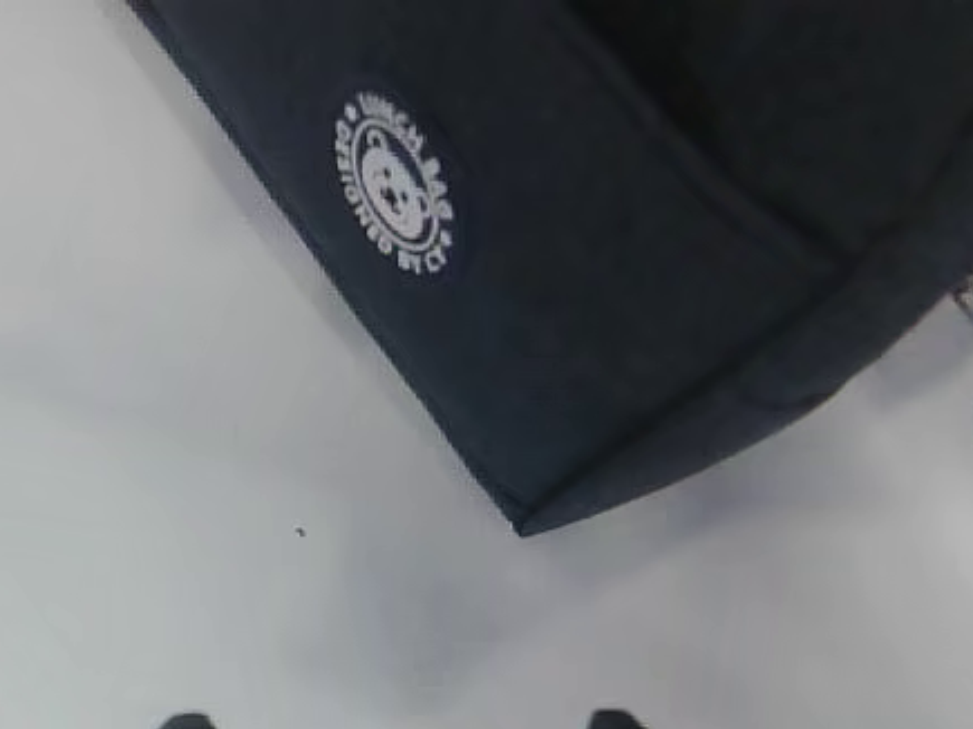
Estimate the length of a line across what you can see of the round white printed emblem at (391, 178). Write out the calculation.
Physical size ≈ 3.2 cm
Edges: (349, 103), (442, 266)
Apparent size = sqrt((442 - 349)^2 + (266 - 103)^2) = 188 px
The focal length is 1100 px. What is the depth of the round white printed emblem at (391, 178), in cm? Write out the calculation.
Depth = focal length * physical size / apparent size = 1100 * 3.2 / 188 = 18.7 cm
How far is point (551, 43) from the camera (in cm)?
14.5
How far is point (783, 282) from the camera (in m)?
0.141
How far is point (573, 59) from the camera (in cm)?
14.4
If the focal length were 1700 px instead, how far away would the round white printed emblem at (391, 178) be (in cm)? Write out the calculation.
Depth = focal length * physical size / apparent size = 1700 * 3.2 / 188 = 28.9 cm
